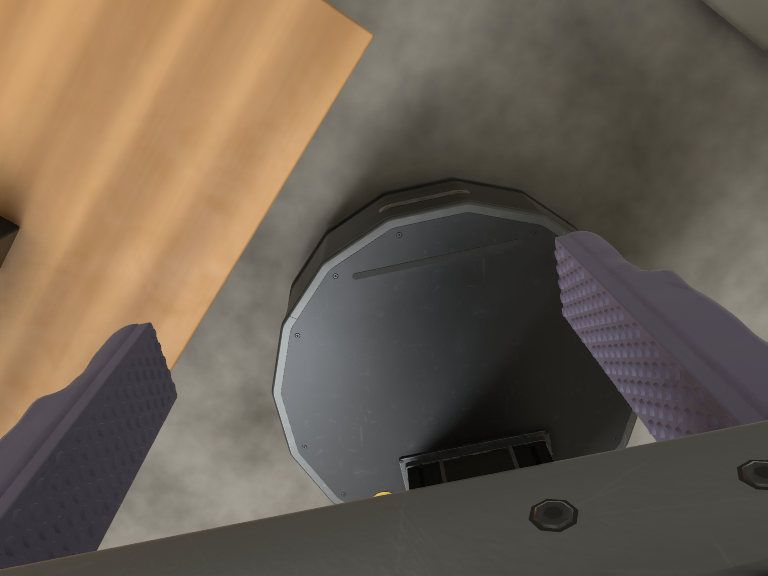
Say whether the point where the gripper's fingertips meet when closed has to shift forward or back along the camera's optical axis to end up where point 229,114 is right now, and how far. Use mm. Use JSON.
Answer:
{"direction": "forward", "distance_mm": 234}

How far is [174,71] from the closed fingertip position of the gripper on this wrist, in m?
0.29

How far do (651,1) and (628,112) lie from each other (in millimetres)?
177

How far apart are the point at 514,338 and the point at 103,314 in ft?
2.24

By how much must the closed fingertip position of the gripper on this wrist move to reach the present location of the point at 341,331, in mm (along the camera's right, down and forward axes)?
(-57, 57, 820)

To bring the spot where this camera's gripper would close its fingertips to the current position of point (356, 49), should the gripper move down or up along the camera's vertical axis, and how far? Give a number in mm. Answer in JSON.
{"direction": "up", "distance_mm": 154}

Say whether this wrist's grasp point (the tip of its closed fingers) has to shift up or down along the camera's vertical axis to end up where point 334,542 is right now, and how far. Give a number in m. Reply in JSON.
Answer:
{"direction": "down", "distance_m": 0.018}

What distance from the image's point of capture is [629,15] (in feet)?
3.61

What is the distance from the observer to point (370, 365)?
1.03 m

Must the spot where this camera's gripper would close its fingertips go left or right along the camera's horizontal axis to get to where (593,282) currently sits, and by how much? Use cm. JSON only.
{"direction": "right", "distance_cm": 5.3}

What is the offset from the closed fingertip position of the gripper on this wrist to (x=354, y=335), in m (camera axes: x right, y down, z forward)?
(-0.038, 0.063, 0.823)

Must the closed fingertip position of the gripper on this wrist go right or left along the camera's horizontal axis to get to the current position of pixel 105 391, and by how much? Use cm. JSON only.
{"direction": "left", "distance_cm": 5.5}

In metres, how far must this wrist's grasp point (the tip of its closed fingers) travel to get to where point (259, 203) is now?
0.27

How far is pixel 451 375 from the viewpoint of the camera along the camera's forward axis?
103.7 centimetres

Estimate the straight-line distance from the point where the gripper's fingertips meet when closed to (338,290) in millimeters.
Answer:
800

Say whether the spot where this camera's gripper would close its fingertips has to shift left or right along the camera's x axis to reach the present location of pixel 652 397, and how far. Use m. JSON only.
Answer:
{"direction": "right", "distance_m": 0.057}

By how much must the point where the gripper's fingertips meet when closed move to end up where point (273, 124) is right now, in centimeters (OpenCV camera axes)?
(-6.3, -11.1, 23.7)

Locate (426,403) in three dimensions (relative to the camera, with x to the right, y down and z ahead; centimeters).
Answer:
(6.7, 18.1, 105.2)

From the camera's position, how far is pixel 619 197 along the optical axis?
1.21 meters

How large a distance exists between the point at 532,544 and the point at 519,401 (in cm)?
102.5
